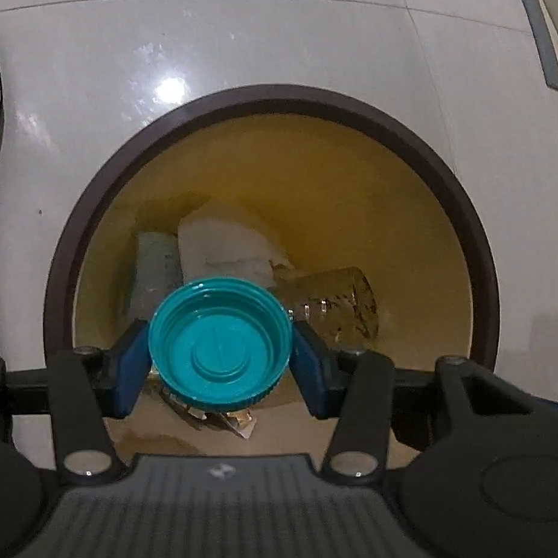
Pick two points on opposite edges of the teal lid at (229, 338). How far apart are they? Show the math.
True span ≈ 4.4 cm
Endpoints: (158, 374), (284, 311)
Span in pixels = √((284 − 158)² + (374 − 311)²) = 141 px
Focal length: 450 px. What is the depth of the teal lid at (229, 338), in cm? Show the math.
Depth = focal length × true span / span in pixels = 450 × 4.4 / 141 = 14.0 cm
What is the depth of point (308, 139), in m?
0.26
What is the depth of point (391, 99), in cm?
54.2
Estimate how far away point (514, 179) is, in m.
0.56
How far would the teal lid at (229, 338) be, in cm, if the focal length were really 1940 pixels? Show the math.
Depth = focal length × true span / span in pixels = 1940 × 4.4 / 141 = 60.5 cm
